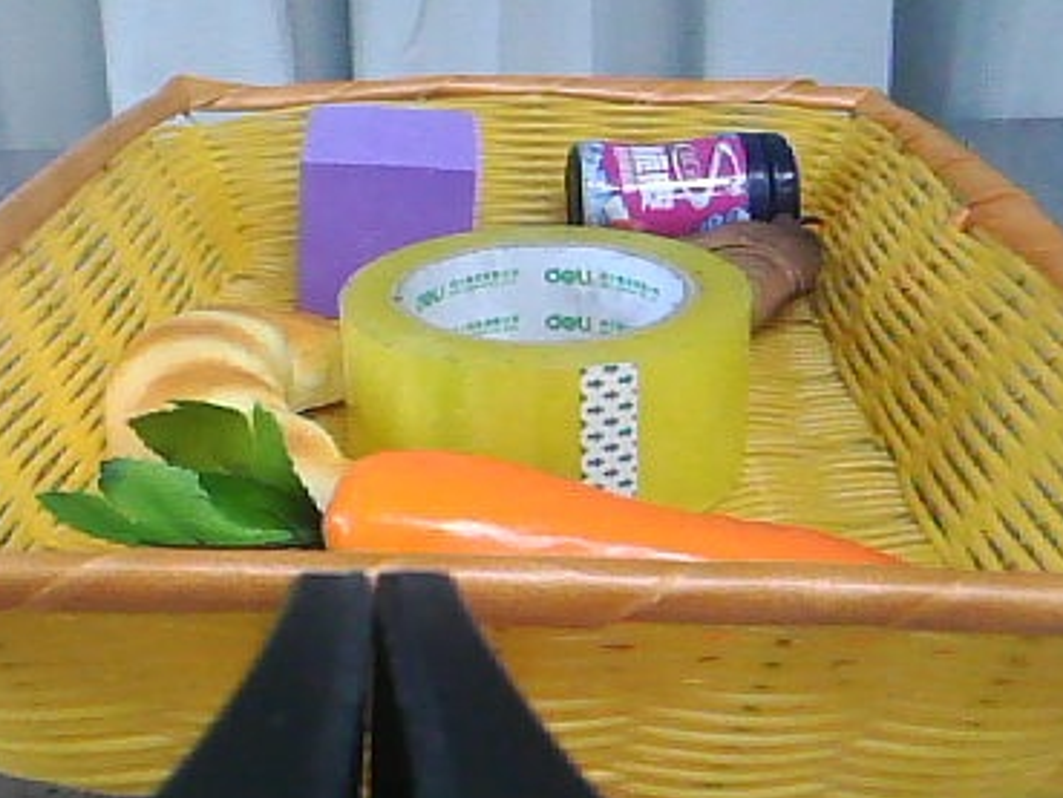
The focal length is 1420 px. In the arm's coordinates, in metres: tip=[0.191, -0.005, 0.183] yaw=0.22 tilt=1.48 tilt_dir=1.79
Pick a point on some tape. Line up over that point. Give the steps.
Tape: pixel (563, 350)
Going straight down, the gripper lands: below the picture
Offset right in the picture: about 0.041 m
Offset up in the picture: about 0.213 m
Picture right, in the arm's axes = (cos(yaw), sin(yaw)) = (cos(0.22), sin(0.22)) = (0.976, 0.218)
Picture up, in the arm's axes = (-sin(yaw), cos(yaw)) = (-0.218, 0.976)
Move = offset right * picture right + offset up * picture up = 0.041 * (0.976, 0.218) + 0.213 * (-0.218, 0.976) = (-0.006, 0.217) m
Target = tip + move = (0.191, -0.005) + (-0.006, 0.217) = (0.185, 0.212) m
Distance to move = sqrt((-0.006)^2 + 0.217^2) = 0.217 m
Lined up to begin with (within 0.02 m)? 0.217 >= 0.02, so no
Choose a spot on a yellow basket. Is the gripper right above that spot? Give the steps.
Yellow basket: pixel (978, 407)
Going straight down, the gripper lands: below the picture
Offset right in the picture: about 0.145 m
Offset up in the picture: about 0.223 m
Picture right, in the arm's axes = (cos(yaw), sin(yaw)) = (cos(0.22), sin(0.22)) = (0.976, 0.218)
Picture up, in the arm's axes = (-sin(yaw), cos(yaw)) = (-0.218, 0.976)
Move = offset right * picture right + offset up * picture up = 0.145 * (0.976, 0.218) + 0.223 * (-0.218, 0.976) = (0.093, 0.249) m
Target = tip + move = (0.191, -0.005) + (0.093, 0.249) = (0.284, 0.244) m
Distance to move = sqrt(0.093^2 + 0.249^2) = 0.266 m
Lined up (within 0.02 m)? 0.266 >= 0.02, so no
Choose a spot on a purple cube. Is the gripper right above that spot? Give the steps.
Purple cube: pixel (390, 174)
Going straight down, the gripper lands: below the picture
Offset right in the picture: about 0.000 m
Offset up in the picture: about 0.352 m
Picture right, in the arm's axes = (cos(yaw), sin(yaw)) = (cos(0.22), sin(0.22)) = (0.976, 0.218)
Picture up, in the arm's axes = (-sin(yaw), cos(yaw)) = (-0.218, 0.976)
Move = offset right * picture right + offset up * picture up = 0.000 * (0.976, 0.218) + 0.352 * (-0.218, 0.976) = (-0.077, 0.344) m
Target = tip + move = (0.191, -0.005) + (-0.077, 0.344) = (0.114, 0.339) m
Distance to move = sqrt((-0.077)^2 + 0.344^2) = 0.353 m
Lined up (within 0.02 m)? 0.353 >= 0.02, so no
